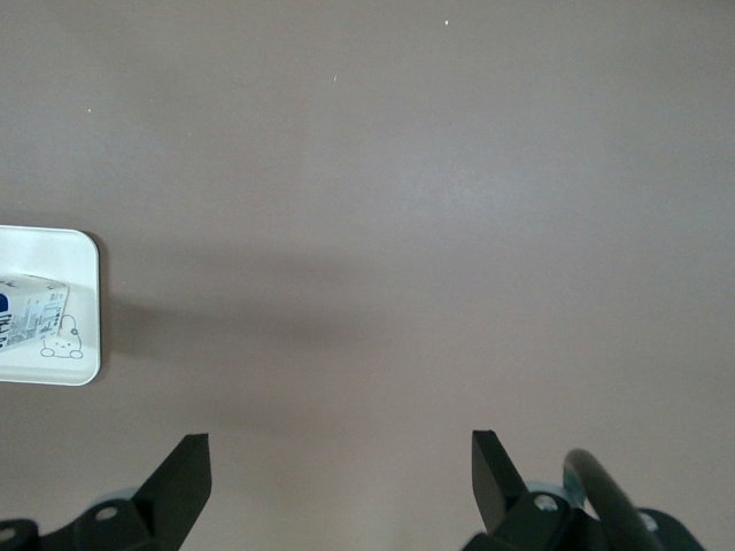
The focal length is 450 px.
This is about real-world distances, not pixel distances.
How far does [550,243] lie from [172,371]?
0.552 meters

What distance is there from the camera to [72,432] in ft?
2.109

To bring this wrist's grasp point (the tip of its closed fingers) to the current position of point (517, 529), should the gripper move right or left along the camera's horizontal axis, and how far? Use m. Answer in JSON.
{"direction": "right", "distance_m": 0.042}

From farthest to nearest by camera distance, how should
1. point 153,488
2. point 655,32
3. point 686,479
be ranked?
point 686,479
point 655,32
point 153,488

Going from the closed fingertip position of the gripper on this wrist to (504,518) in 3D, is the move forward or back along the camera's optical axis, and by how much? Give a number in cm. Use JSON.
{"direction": "back", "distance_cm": 6.3}

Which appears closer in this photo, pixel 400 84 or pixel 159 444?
pixel 400 84

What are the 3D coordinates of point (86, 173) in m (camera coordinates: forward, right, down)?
(0.591, -0.381, -0.139)

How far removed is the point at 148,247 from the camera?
60.4cm

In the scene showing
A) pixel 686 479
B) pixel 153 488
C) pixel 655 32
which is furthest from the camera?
pixel 686 479

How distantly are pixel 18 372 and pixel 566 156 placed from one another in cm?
81.1

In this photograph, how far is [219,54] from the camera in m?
0.568

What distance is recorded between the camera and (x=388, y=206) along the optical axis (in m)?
0.591

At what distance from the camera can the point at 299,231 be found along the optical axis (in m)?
0.598

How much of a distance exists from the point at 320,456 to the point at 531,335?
34.5 centimetres

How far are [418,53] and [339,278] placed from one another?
30.8 cm

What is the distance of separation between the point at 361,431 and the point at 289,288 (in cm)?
22.8

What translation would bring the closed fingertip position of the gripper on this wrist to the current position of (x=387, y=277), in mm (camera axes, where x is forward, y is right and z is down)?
(440, 34, -60)

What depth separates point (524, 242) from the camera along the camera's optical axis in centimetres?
59.4

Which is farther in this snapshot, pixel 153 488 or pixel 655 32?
pixel 655 32

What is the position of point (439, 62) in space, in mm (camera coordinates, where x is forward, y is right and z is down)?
(564, 88, -274)

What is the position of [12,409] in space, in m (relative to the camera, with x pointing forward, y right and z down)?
(0.638, -0.519, 0.191)

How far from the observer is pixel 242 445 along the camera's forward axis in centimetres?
64.2

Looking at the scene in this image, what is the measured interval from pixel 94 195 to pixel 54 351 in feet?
0.752

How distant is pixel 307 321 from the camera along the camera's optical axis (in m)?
0.615

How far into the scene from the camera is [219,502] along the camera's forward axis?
0.655 m

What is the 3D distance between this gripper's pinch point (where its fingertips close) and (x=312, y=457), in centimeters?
52.5

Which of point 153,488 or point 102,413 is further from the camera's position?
point 102,413
